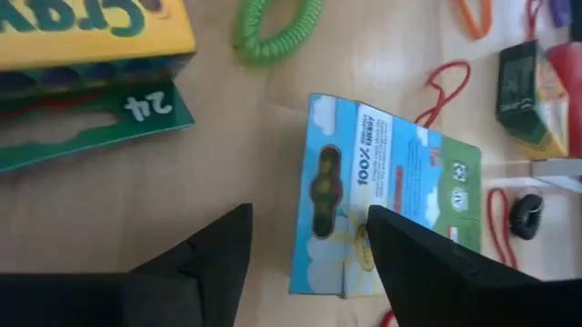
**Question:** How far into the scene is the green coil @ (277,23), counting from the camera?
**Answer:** 128 mm.

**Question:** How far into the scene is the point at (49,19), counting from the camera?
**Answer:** 61 mm.

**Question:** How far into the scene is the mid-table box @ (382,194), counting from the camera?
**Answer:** 116 mm.

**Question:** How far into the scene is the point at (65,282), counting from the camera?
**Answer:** 34 mm.

